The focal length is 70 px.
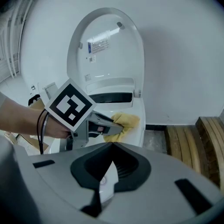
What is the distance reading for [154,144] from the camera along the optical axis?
0.512m

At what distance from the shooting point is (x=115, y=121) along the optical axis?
20.2 cm

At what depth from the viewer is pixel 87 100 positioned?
10.3 centimetres

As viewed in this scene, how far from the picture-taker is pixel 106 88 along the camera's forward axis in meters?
0.353

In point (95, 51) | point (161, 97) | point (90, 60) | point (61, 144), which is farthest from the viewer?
point (161, 97)

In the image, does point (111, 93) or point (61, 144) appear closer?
point (61, 144)

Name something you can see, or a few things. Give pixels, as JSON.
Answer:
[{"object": "toilet lid", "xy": [104, 44]}]

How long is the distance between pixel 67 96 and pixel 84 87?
36.5 centimetres

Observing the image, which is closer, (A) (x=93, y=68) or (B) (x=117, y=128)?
(B) (x=117, y=128)

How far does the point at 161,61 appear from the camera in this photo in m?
0.275

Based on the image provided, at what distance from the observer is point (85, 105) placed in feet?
0.338

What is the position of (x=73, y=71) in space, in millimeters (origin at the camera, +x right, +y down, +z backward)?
(-241, -253, -343)

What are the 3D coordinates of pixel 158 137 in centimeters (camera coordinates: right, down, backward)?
(44.7, 24.7, -55.0)

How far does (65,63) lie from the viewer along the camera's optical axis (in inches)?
18.28

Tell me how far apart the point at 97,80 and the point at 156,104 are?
458 millimetres

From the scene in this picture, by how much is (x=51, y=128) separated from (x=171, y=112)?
69.0cm

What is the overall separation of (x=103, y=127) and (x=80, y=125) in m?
0.059

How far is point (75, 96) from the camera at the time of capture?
0.305ft
